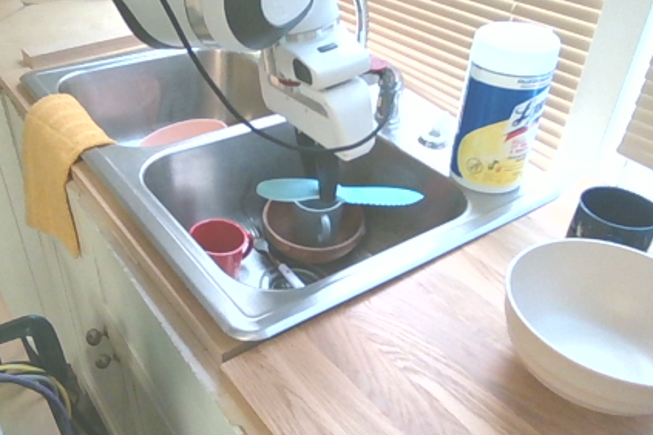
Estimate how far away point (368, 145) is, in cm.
61.6
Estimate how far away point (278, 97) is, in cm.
72.6
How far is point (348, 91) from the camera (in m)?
0.592
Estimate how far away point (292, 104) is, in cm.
69.5
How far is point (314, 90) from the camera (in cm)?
60.7
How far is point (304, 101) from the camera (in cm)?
66.7
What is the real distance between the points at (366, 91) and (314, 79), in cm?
5.4
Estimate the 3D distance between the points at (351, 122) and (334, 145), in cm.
4.4
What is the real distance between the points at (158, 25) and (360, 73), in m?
0.196
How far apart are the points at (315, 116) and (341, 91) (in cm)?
6.4
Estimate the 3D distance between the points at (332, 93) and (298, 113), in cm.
10.2
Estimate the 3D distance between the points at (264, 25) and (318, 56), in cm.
9.0
